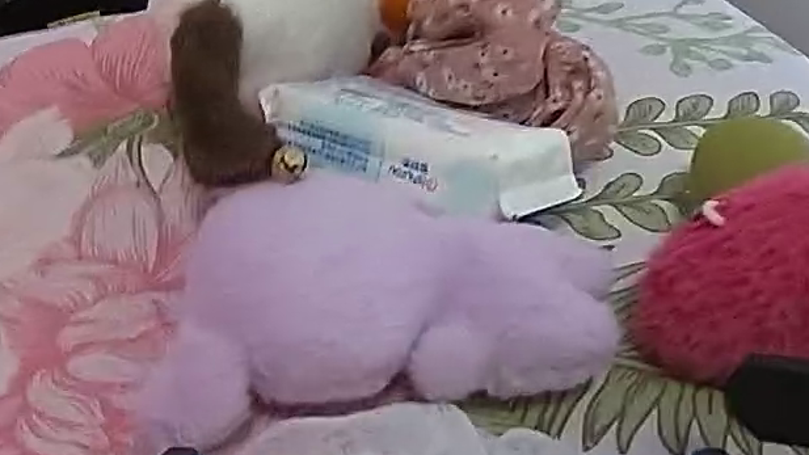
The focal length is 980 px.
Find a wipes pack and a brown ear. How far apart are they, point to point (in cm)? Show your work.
Wipes pack: pixel (426, 150), depth ≈ 25.3 cm
Brown ear: pixel (209, 80), depth ≈ 25.7 cm
Offset in the image plane ≈ 6.2 cm
Depth offset = 25.7 - 25.3 = 0.4 cm
Straight-line distance = √(offset in the image plane² + depth offset²) = √(6.2² + 0.4²) = 6.2 cm
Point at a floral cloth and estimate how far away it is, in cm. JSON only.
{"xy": [504, 19], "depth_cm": 25.9}
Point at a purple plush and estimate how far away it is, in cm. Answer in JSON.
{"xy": [387, 320], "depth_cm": 21.1}
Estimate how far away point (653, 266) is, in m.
0.234
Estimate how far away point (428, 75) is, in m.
0.286
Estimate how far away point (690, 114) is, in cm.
34.0
